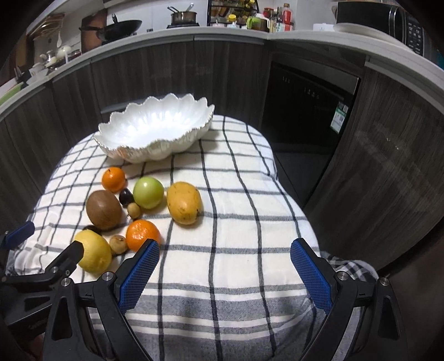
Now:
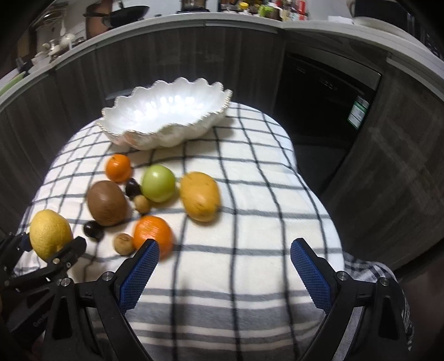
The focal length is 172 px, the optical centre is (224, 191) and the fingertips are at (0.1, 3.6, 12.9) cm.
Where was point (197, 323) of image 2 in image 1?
[180, 313]
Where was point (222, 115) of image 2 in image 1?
[206, 129]
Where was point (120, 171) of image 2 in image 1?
[115, 182]
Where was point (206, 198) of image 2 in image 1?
[188, 204]
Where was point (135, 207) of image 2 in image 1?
[128, 213]
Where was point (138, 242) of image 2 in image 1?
[132, 242]
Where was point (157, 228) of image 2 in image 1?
[146, 230]
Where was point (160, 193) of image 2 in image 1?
[150, 201]
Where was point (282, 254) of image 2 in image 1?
[257, 253]
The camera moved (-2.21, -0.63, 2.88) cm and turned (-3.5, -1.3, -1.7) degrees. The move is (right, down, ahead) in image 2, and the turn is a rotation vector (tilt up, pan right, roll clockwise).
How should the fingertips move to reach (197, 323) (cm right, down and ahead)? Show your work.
Same point in image 1: (180, 313)
Lens distortion: too large to triangulate
Depth ≈ 13.1 cm
Right of the camera ≈ -2.6 cm
Down from the camera ≈ 13.0 cm
From the fingertips = (right, down, depth) - fingertips = (-2.6, 13.0, 13.1) - (0.1, 3.6, 12.9) = (-2.7, 9.4, 0.2) cm
Between the fingers? no
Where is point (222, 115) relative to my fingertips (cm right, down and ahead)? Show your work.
Same point in image 1: (206, 129)
Lens distortion: too large to triangulate
Depth ≈ 29.4 cm
Right of the camera ≈ -0.3 cm
Down from the camera ≈ -13.9 cm
From the fingertips = (right, down, depth) - fingertips = (-0.3, -13.9, 29.4) - (0.1, 3.6, 12.9) = (-0.4, -17.5, 16.5) cm
Between the fingers? no
